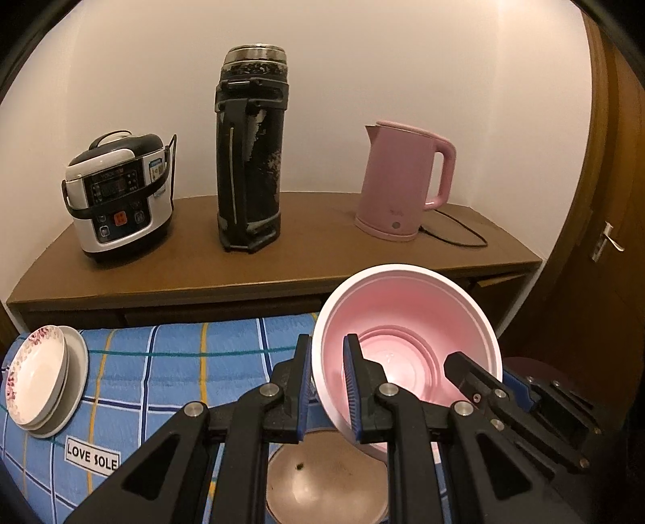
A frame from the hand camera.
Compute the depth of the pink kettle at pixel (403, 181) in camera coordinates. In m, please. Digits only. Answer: 0.429
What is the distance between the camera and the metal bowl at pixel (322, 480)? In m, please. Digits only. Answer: 0.179
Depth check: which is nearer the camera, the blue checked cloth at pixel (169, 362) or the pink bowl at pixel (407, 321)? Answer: pink bowl
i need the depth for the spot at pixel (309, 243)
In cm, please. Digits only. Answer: 43.5
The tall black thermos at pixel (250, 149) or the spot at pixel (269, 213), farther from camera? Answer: spot at pixel (269, 213)
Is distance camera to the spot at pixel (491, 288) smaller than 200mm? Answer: No.
